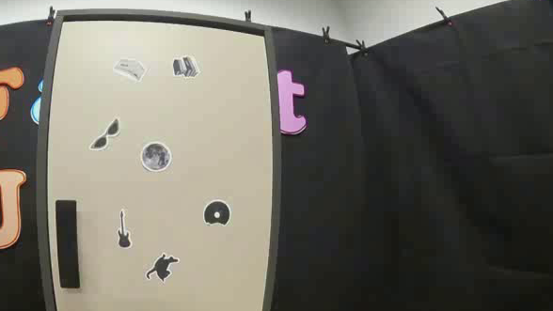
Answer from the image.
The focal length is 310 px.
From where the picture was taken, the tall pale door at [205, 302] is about 0.33 m away.
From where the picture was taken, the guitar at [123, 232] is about 0.30 m away.
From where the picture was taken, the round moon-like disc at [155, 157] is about 0.33 m away.
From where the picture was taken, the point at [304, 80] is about 1.14 m away.
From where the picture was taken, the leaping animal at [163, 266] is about 0.31 m away.
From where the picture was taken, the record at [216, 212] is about 0.36 m away.
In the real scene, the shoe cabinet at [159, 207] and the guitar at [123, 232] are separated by 0.05 m, point to point.
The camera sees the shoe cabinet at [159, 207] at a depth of 0.32 m.
